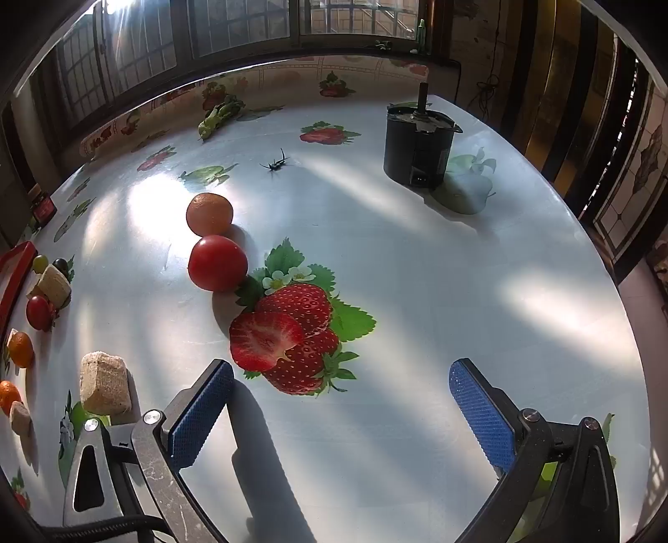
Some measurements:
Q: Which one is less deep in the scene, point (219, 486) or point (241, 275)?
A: point (219, 486)
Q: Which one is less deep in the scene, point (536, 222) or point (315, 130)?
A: point (536, 222)
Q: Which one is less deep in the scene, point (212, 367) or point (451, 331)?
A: point (212, 367)
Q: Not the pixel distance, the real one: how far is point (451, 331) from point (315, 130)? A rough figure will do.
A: 29 centimetres
